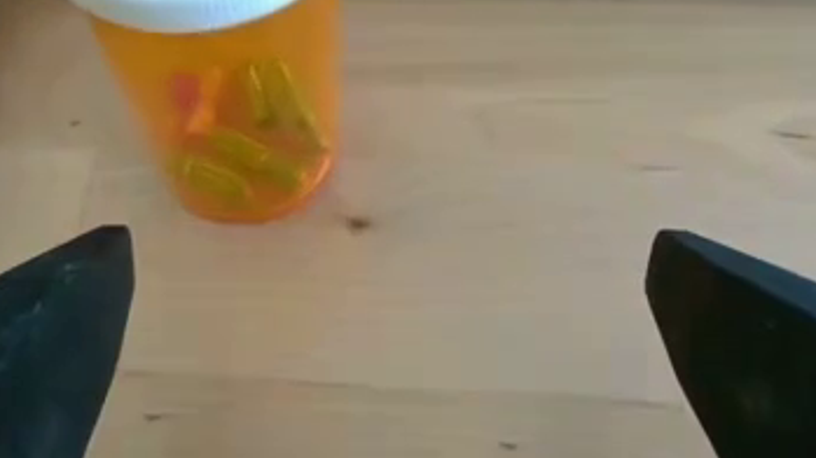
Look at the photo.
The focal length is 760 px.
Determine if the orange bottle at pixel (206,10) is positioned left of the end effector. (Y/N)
Y
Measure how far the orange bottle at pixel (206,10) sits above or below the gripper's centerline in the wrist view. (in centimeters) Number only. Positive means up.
+3.8
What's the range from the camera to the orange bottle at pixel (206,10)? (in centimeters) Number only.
9.8
